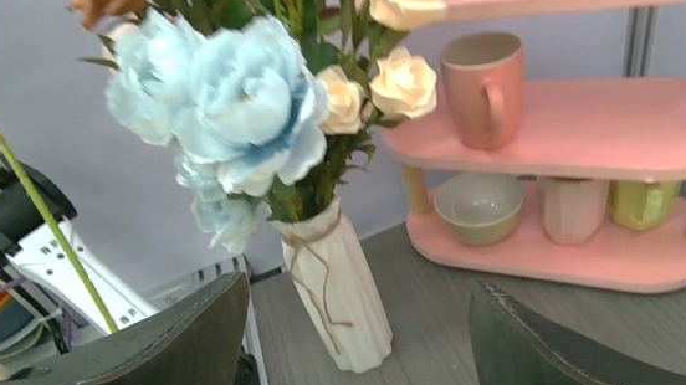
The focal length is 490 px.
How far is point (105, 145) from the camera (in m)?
0.653
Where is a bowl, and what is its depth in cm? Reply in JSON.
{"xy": [479, 205], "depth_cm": 66.7}
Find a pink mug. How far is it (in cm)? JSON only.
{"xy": [484, 62], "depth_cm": 49.9}
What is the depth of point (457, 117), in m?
0.517
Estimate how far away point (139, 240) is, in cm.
75.0
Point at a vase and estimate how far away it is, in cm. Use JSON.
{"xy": [324, 255], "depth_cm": 45.8}
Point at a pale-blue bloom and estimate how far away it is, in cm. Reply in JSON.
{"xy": [147, 91], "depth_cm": 22.7}
